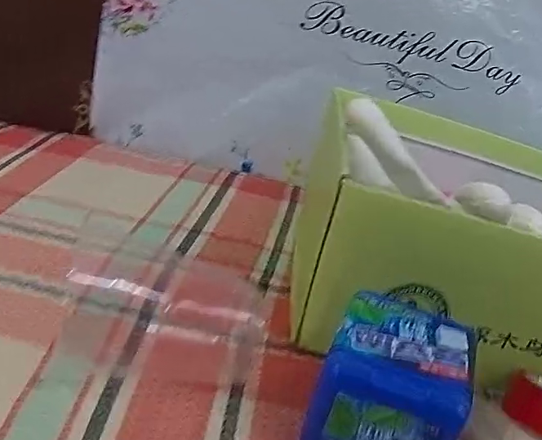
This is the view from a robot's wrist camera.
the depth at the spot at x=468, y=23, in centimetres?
The spot at x=468, y=23 sits about 42.9 centimetres away.

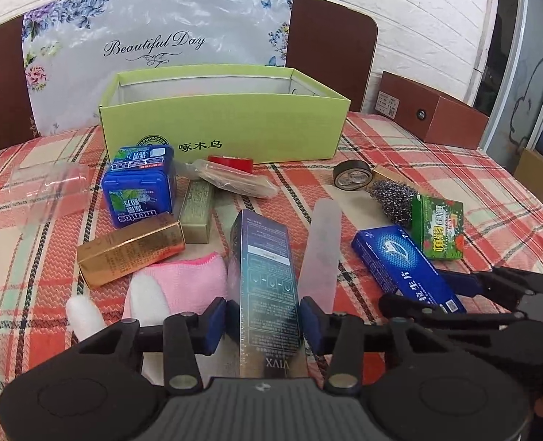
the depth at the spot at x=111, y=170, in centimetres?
The spot at x=111, y=170 sits about 18.5 centimetres away.

